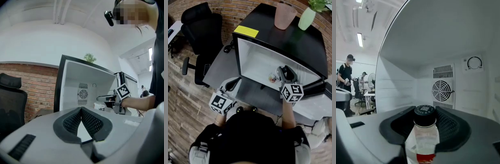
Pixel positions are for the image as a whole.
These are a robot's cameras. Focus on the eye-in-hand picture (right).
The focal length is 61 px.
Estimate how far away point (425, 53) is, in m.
0.202
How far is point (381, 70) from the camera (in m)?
0.235
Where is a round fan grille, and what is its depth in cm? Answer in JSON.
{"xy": [442, 89], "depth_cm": 23.5}
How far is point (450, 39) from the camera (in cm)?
12.7
